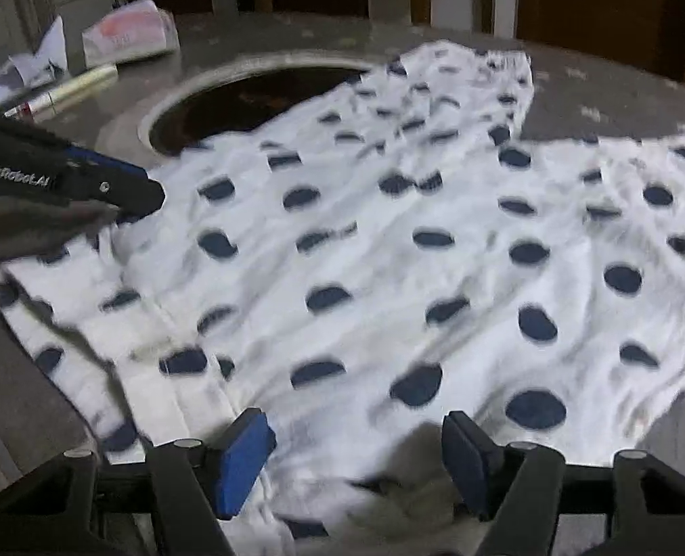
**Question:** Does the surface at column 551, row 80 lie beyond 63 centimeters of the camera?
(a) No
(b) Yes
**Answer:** a

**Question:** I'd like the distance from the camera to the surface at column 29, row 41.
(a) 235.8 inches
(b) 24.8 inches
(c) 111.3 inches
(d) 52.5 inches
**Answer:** c

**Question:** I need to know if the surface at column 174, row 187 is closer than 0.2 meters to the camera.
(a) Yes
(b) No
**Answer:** b

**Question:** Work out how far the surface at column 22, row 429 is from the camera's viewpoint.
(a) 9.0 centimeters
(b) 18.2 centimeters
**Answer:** b

